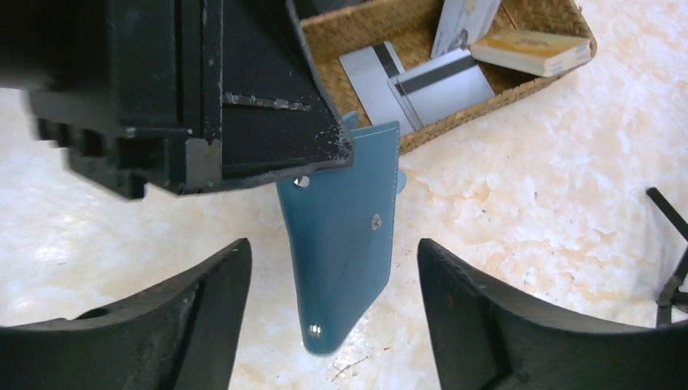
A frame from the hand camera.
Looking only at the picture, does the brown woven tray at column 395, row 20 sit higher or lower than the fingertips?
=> In the picture, the brown woven tray at column 395, row 20 appears higher than the fingertips.
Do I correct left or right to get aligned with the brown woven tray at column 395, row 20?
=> It's right for the brown woven tray at column 395, row 20.
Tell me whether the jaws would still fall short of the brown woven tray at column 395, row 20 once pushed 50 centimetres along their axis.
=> no
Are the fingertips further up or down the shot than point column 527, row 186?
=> The fingertips are further down in the shot.
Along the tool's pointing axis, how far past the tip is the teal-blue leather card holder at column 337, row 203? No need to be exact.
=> About 2 centimetres along the axis.
